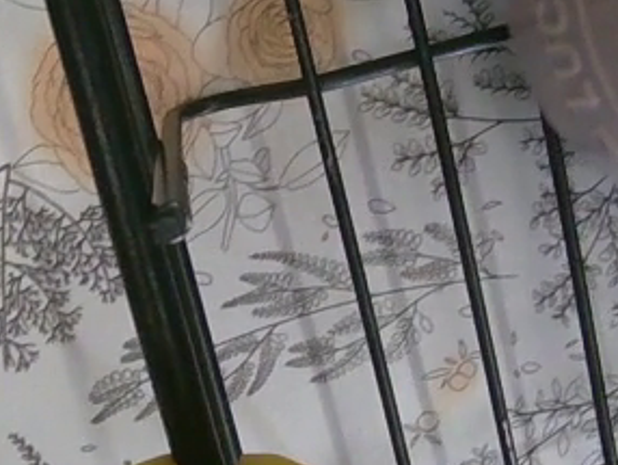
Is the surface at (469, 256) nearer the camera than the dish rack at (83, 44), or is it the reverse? The dish rack at (83, 44) is nearer.
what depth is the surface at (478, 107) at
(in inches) Roughly 8.5 inches.
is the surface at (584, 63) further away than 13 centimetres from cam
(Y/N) Y.
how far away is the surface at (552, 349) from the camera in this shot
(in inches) Roughly 9.1 inches.
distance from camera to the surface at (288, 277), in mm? That's 208 millimetres.
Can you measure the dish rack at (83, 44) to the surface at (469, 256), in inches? I get 5.9 inches.
